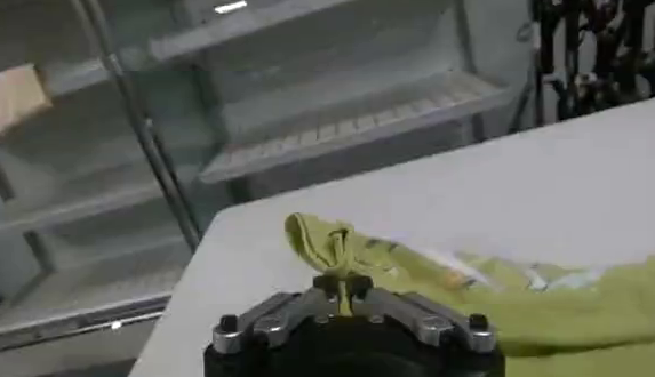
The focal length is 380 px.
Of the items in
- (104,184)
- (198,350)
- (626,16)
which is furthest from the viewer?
(104,184)

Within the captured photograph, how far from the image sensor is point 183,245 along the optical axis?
1.435 m

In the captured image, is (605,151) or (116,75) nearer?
(605,151)

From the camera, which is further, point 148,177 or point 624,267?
point 148,177

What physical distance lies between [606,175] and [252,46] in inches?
45.44

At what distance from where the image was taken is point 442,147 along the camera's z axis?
1.416 metres

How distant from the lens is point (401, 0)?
1257mm

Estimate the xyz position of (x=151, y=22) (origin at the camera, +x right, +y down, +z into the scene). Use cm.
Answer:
(-59.1, -55.7, 124.5)

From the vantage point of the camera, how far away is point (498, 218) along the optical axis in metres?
0.425

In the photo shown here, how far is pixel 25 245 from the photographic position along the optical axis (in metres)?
1.540

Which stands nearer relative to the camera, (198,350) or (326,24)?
(198,350)

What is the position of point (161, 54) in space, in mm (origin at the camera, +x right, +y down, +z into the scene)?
(-449, -363, 1007)

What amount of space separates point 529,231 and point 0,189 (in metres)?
1.872

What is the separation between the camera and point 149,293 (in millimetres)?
1198

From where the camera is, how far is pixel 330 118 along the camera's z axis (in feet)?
4.058

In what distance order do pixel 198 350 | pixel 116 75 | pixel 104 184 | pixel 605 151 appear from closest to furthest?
pixel 198 350 < pixel 605 151 < pixel 116 75 < pixel 104 184

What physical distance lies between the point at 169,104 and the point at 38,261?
3.102ft

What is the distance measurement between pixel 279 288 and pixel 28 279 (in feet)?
5.685

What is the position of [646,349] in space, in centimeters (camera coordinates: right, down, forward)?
(20.1, 10.1, 24.2)

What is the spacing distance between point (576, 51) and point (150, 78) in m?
1.304

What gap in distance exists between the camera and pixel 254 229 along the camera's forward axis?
564 mm

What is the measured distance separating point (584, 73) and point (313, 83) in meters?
0.828

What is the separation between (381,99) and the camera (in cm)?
126.4
